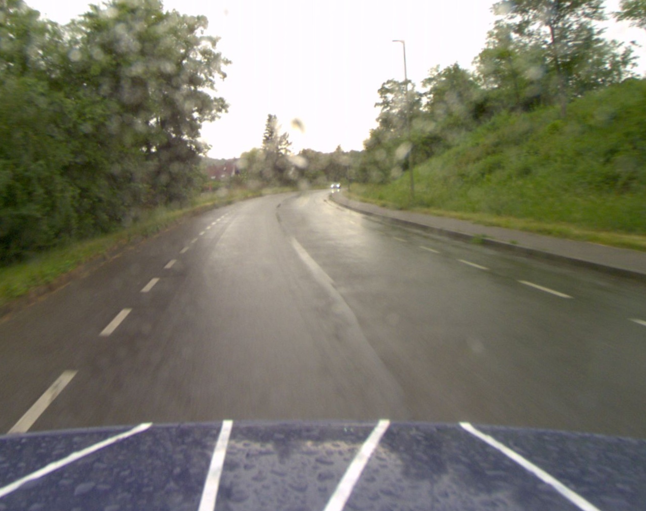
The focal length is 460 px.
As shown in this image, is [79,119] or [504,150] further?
[504,150]

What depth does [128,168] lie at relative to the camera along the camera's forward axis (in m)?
14.5

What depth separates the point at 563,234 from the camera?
11.9 metres

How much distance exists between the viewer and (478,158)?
83.9ft

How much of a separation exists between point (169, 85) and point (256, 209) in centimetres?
936

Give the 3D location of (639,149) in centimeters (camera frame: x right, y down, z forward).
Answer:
(907, -329, 1567)

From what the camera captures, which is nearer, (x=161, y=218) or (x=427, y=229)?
(x=427, y=229)

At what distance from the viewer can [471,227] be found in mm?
15294

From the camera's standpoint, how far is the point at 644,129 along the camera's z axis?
51.2 feet

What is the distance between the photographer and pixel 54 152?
8223mm

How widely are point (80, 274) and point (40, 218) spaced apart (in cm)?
128

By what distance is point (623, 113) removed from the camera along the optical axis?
19.3 meters

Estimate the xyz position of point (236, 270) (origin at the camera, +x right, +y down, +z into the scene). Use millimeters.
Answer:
(-1771, 286, 9077)

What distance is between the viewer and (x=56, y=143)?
8.97 metres

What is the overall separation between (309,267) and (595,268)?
182 inches

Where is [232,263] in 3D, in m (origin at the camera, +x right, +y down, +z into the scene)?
(-1.95, 0.18, 9.59)

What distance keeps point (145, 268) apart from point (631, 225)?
10.5m

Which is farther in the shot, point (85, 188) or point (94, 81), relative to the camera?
point (85, 188)

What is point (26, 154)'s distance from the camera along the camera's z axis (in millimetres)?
7465

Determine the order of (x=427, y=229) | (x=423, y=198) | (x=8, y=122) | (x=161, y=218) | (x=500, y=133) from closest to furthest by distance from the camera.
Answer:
(x=8, y=122), (x=427, y=229), (x=161, y=218), (x=423, y=198), (x=500, y=133)

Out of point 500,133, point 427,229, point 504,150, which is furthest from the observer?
point 500,133

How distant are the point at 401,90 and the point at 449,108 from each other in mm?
4811

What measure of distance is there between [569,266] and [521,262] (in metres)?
1.47
